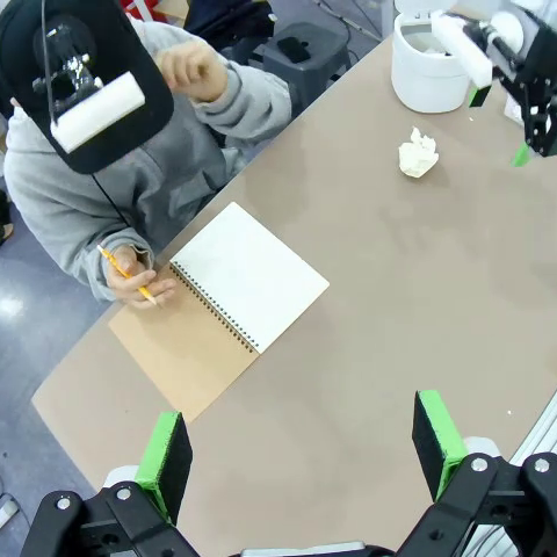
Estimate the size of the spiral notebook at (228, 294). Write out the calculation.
Actual size ≈ 28.1 cm
Edge pixels: (147, 375), (281, 242)
Size in pixels = sqrt((281 - 147)^2 + (375 - 242)^2) = 189 px
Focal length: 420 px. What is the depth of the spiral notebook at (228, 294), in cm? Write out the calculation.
Distance from the camera = focal length * actual size / size in pixels = 420 * 28.1 / 189 = 62.4 cm
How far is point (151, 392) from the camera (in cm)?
58.6
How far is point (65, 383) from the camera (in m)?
0.61
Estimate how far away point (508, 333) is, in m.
0.52
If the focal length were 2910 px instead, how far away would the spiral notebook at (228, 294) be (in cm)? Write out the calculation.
Distance from the camera = focal length * actual size / size in pixels = 2910 * 28.1 / 189 = 432.7 cm
